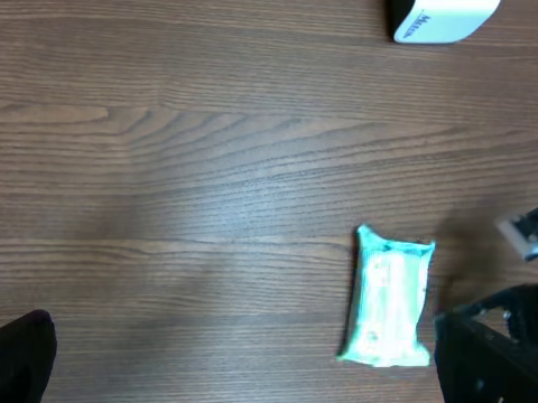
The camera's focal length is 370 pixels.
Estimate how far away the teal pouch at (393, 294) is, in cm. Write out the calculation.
Actual size ≈ 12.2 cm
Edge pixels: (382, 366), (402, 242)
Size in pixels = √((402 − 382)² + (366 − 242)²) = 126 px
Depth = focal length × actual size ÷ size in pixels = 370 × 12.2 ÷ 126 = 35.8 cm
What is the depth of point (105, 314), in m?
0.321
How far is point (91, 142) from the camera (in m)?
0.332
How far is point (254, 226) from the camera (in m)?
0.347
